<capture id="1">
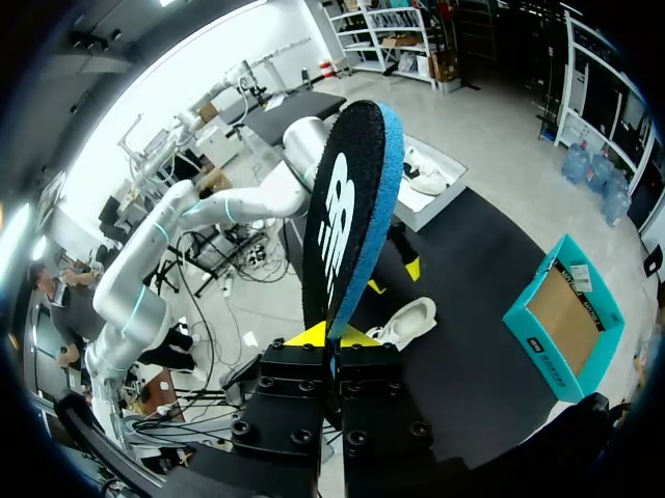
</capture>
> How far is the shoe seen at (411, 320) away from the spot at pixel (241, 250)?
1.82 m
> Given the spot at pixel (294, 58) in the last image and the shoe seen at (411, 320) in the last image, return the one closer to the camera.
the shoe seen at (411, 320) in the last image
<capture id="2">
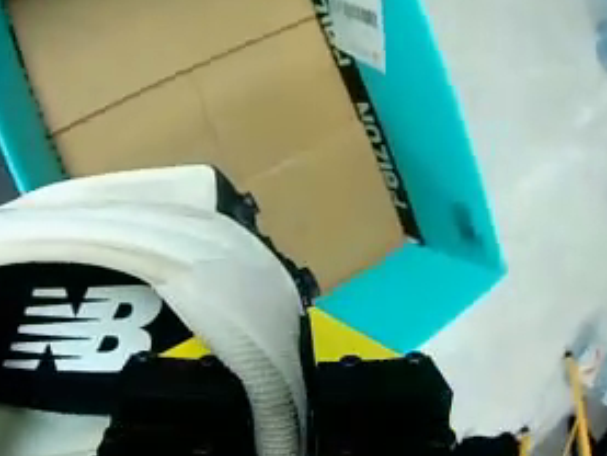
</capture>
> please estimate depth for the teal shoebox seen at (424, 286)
0.41 m
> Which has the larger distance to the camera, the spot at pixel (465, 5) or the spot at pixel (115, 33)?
the spot at pixel (465, 5)
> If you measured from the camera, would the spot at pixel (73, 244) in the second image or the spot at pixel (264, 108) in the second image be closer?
the spot at pixel (73, 244) in the second image
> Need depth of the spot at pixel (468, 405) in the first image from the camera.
0.39 m
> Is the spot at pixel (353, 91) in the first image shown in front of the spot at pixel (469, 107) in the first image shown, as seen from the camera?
no
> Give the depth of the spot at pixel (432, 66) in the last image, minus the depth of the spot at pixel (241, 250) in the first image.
-1.66 m
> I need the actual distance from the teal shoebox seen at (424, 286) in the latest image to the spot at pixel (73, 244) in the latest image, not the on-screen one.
0.36 m
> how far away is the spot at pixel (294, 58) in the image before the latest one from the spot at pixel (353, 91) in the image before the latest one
1.71 m
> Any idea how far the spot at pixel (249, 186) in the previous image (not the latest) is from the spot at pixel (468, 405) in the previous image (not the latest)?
2.87 m
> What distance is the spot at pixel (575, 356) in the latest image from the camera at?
1.97 m
